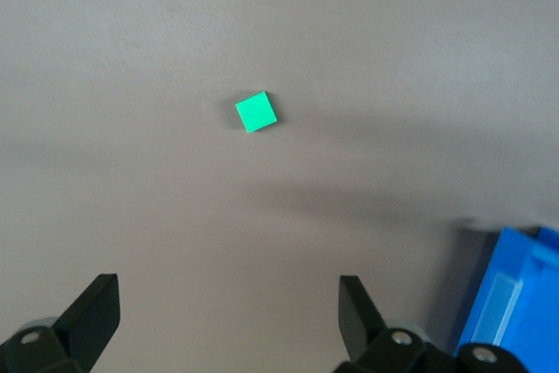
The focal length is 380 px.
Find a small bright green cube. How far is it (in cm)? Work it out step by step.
Position in the image: (255, 110)
Edges: (250, 97), (262, 127)
Size in the image = √((262 - 250)² + (127 - 97)²) = 32 px
Physical size ≈ 3.6 cm
Distance = focal length · physical size / size in the image = 380 · 3.6 / 32 = 42.8 cm
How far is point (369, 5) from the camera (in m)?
0.407
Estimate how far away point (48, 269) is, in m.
0.502
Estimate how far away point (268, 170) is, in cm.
45.4
